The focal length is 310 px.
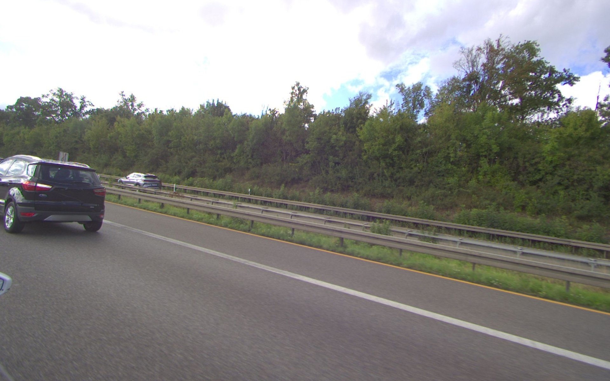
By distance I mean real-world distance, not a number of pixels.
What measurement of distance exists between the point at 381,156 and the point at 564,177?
41.4 ft

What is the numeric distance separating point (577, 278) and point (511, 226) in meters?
13.6

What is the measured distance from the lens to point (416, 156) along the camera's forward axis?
1027 inches

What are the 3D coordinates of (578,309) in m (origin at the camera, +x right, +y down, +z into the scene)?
(5.64, 2.19, 6.49)

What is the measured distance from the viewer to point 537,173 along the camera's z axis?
22.0 meters

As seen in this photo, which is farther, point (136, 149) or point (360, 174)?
point (136, 149)

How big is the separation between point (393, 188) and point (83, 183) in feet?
72.9

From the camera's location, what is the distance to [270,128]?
36.6 metres

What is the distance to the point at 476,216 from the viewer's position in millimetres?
20293

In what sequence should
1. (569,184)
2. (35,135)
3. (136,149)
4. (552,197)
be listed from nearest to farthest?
(552,197) → (569,184) → (136,149) → (35,135)

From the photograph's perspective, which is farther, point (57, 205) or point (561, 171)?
point (561, 171)

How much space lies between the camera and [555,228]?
59.3 ft

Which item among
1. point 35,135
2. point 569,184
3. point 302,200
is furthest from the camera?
point 35,135

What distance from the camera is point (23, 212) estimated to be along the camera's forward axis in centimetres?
620

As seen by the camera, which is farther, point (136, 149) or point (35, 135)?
point (35, 135)

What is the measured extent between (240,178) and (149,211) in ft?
65.8

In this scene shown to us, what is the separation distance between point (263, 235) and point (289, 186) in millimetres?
19161

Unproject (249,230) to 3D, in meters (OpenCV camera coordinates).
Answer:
(-2.24, 1.21, 12.33)

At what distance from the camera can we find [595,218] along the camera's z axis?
61.3 feet

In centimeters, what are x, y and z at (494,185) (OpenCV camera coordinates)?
(1411, -96, 2352)

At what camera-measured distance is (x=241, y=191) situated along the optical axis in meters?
31.2

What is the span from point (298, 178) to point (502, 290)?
24428 millimetres

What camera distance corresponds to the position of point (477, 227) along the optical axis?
19.9 meters
